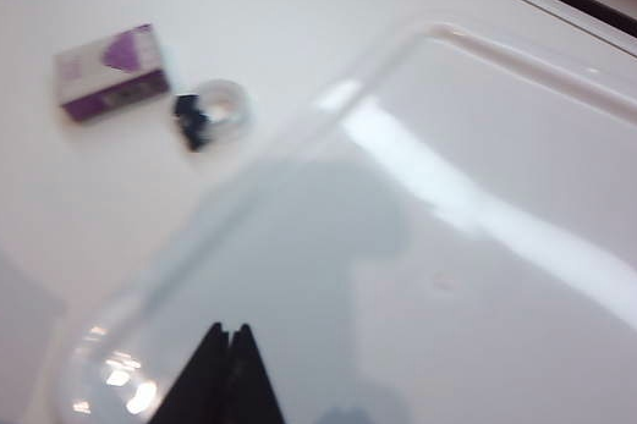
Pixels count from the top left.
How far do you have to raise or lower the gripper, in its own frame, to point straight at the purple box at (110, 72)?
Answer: down 3.4 inches
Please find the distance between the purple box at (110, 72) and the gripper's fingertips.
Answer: around 12.8 inches
